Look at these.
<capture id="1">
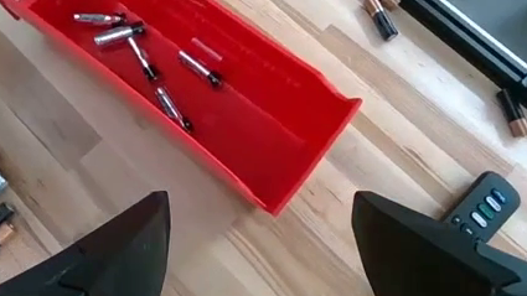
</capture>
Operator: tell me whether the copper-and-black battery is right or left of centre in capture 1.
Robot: left
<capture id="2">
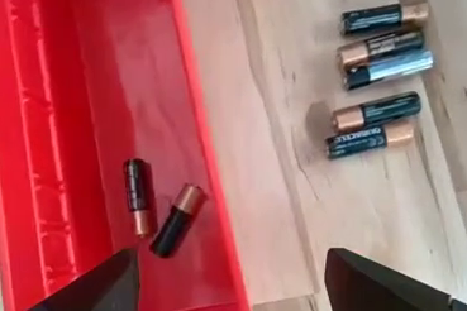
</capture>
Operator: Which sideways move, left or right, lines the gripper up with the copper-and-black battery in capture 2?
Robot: right
